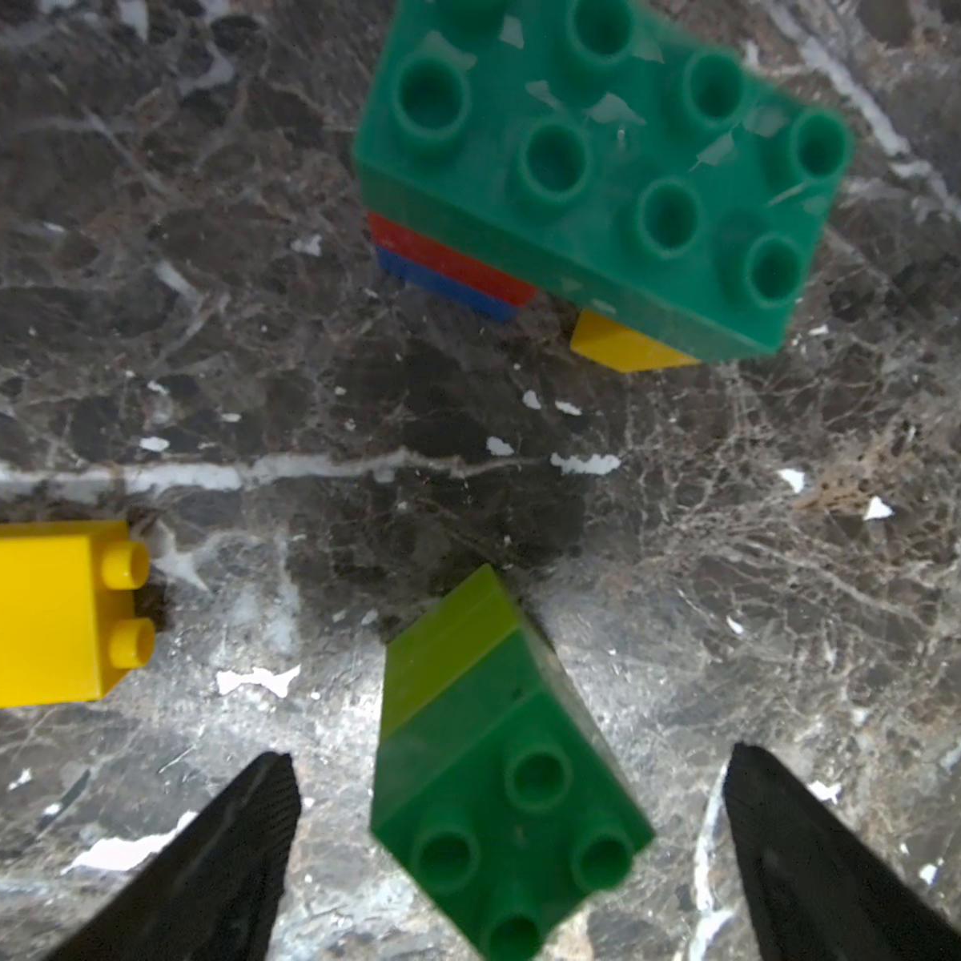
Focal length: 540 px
If this shot were displayed unmirrored, unlike a selfie preview, is the yellow brick seen at (x=1, y=622) on the left or right of the green brick seen at (x=631, y=174)?
left
Stretching a string straight from the camera to each, which of the green brick seen at (x=631, y=174) or the yellow brick seen at (x=1, y=622) needs more string?
the yellow brick
Taking horizontal pixel position as a number rising toward the right, does the yellow brick seen at (x=1, y=622) score lower than the green brick seen at (x=631, y=174)?
yes
